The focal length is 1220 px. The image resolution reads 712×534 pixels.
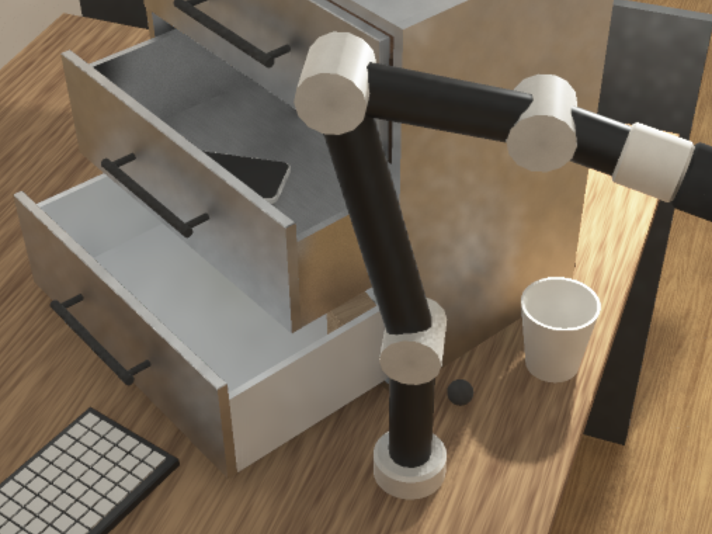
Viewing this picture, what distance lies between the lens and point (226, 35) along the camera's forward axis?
120.7 centimetres

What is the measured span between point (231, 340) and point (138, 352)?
0.139m

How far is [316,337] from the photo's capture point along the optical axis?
141.4 centimetres

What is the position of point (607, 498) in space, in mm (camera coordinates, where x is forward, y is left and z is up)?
(2177, -448, -411)

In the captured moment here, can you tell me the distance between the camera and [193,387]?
1220 mm

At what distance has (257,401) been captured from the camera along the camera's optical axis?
4.025 ft

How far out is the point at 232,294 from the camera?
1472mm

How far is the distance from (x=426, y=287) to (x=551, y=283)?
0.167m

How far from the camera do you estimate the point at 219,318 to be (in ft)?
4.724

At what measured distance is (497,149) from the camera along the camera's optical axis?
4.090 feet

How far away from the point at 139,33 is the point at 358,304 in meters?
0.803

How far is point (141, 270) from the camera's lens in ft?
4.942

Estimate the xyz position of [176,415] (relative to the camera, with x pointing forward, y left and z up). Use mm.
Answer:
(1298, 192, -158)

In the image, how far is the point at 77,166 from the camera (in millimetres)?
1697

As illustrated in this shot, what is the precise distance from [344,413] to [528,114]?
1.553ft

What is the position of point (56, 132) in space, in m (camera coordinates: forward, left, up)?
(1.760, 0.432, 0.194)

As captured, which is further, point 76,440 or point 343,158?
point 76,440

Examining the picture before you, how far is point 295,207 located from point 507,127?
402 millimetres

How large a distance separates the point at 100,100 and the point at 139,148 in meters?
0.077
